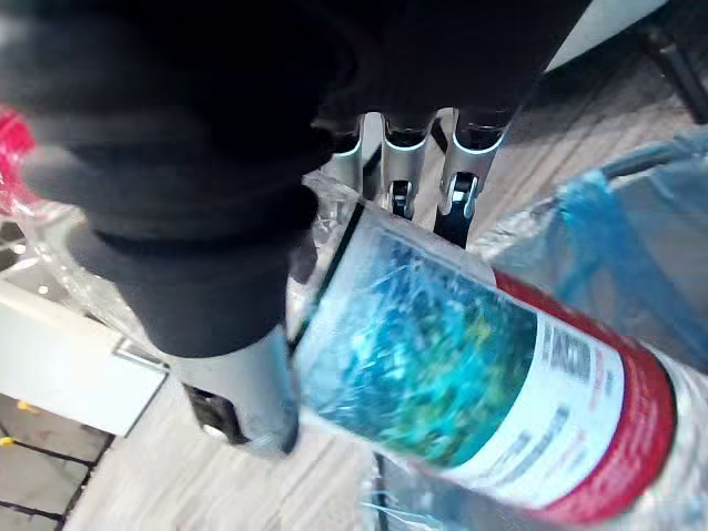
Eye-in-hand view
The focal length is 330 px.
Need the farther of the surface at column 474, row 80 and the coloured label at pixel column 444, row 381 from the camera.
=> The coloured label at pixel column 444, row 381, I'd say.
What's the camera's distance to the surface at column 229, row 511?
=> It's about 29 inches away.
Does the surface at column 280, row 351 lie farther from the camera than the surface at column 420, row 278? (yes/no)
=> no
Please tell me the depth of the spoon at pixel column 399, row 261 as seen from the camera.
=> I can't see the spoon here.
